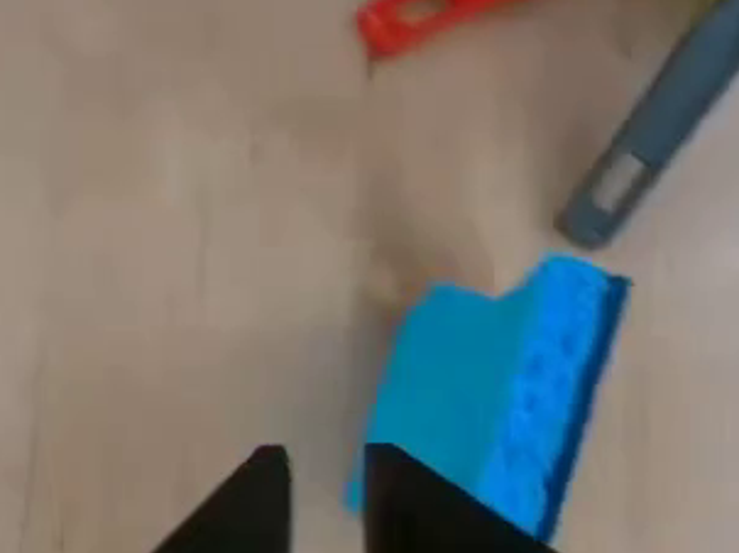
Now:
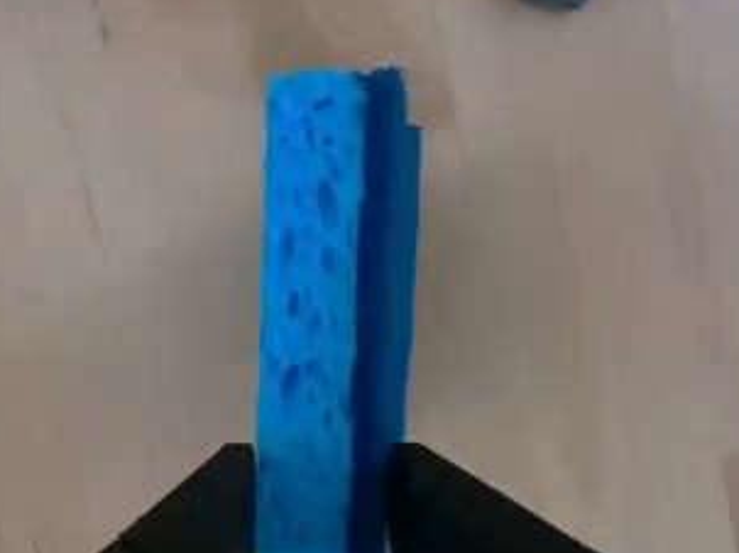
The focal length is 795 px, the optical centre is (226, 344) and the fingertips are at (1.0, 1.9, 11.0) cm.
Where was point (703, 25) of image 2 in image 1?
[676, 291]
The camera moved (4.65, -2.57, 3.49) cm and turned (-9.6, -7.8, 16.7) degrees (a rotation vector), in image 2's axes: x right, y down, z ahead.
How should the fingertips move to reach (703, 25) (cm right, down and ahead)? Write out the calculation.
Match in image 1: (676, 291)
Lens distortion: small
Without the rotation = (676, 291) rotated by (9.6, 7.8, -16.7) degrees = (793, -19)
Shift in x = 793 − 703 = 90 px
Pixels from centre = 793 − 226 = 567 px
Depth = (focal length × move right − pixels from centre × move ahead) / shift = (795 × 4.65 − 567 × 3.49) / 90 = (3696.75 − 1978.83) / 90 = 1717.92 / 90 = 19.1 cm
Right of the camera ≈ 11.6 cm
Down from the camera ≈ -7.8 cm
From the fingertips = (right, down, depth) − fingertips = (11.6, -7.8, 19.1) − (1.0, 1.9, 11.0) = (10.6, -9.7, 8.1) cm
Would closing now pinch that exact spot? no
